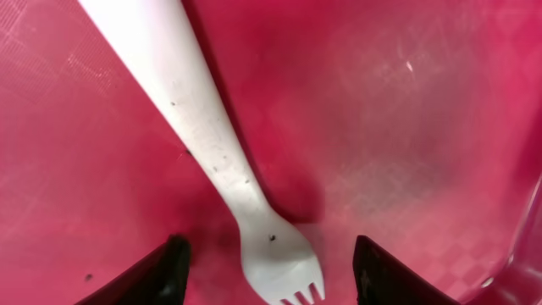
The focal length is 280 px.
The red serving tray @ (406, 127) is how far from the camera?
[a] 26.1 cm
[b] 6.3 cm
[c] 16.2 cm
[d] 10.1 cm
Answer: [d] 10.1 cm
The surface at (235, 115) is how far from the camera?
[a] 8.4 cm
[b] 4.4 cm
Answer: [a] 8.4 cm
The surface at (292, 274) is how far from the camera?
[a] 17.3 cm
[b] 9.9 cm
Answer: [b] 9.9 cm
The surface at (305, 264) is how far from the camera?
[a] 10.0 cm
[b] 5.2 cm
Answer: [a] 10.0 cm
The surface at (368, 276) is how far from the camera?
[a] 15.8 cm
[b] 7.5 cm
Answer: [b] 7.5 cm
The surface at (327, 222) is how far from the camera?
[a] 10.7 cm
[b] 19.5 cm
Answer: [a] 10.7 cm
